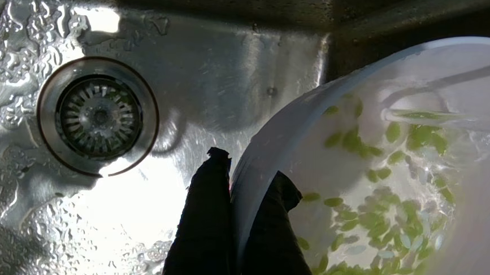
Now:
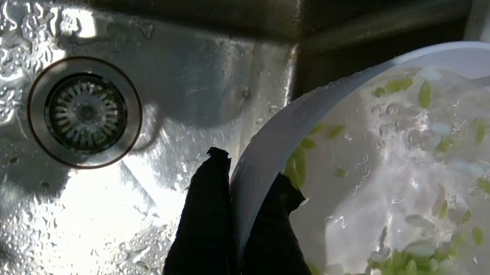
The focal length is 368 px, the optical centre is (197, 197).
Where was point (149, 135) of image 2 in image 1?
[167, 138]
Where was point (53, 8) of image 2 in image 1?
[61, 6]
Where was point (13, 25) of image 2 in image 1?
[18, 27]
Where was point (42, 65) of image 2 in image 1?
[51, 68]
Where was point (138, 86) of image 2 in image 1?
[153, 87]
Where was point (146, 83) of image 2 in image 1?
[162, 83]
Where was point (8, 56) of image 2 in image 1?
[15, 60]
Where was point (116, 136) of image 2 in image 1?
[131, 141]
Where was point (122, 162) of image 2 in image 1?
[139, 168]
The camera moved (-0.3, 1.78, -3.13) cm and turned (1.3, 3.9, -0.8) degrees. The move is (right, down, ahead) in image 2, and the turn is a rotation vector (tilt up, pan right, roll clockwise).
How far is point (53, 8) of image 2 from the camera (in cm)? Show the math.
Same point in image 1: (61, 6)
Lens distortion: small
Corrected for the turn = (61, 6) rotated by (-1.3, -3.9, 0.8) degrees = (36, 9)
Disparity in x = 36 - 53 = -17 px
Pixels from centre = 36 - 197 = -161 px
Depth = (focal length * move right - pixels from centre * move ahead) / disparity = (368 * (-0.3) - (-161) * (-3.13)) / (-17) = (-110.4 - 503.93) / (-17) = -614.33 / (-17) = 36.1 cm
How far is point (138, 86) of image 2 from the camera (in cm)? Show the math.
Same point in image 1: (153, 87)
Lens distortion: small
Corrected for the turn = (153, 87) rotated by (-1.3, -3.9, 0.8) degrees = (129, 94)
Disparity in x = 129 - 138 = -9 px, too small to triangulate
Depth: about 41.3 cm
